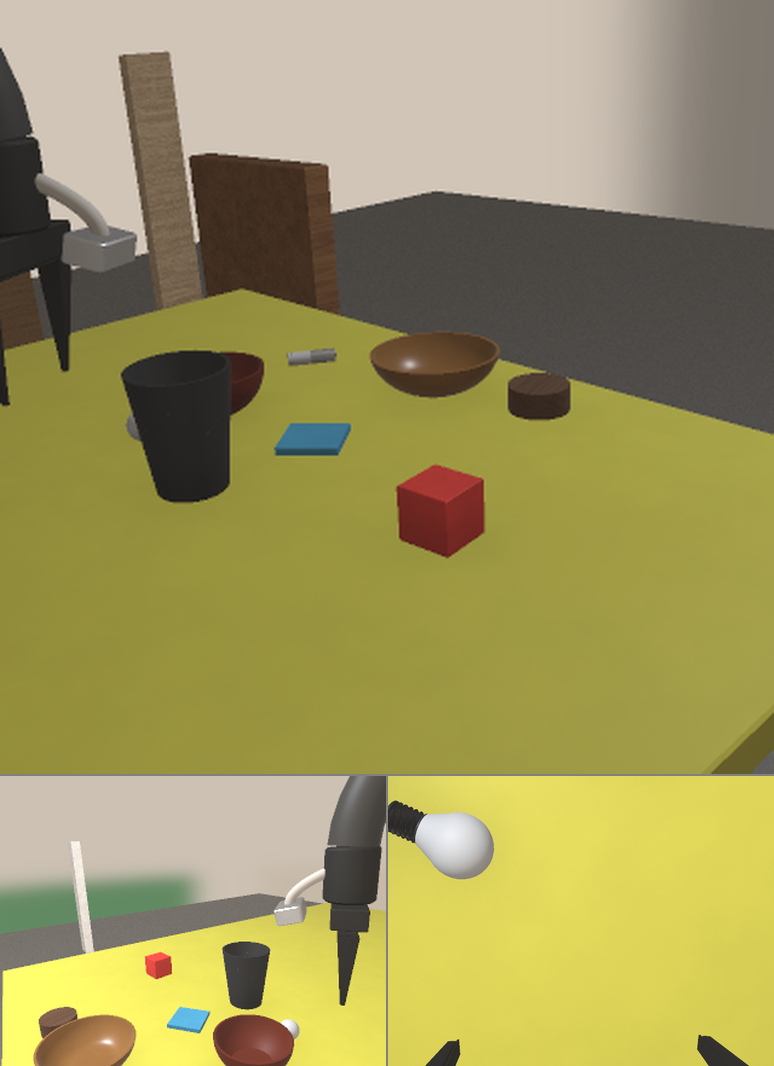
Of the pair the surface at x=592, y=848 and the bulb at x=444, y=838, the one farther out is the surface at x=592, y=848.
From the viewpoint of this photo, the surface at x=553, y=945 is 18 centimetres away.
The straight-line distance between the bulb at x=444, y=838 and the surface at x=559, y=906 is 6 centimetres.
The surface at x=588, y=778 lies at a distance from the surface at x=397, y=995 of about 15 centimetres.
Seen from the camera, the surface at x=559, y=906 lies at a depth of 17 centimetres.
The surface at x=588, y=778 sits 16 centimetres from the camera.
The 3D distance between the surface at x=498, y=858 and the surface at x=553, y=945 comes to 5 centimetres.
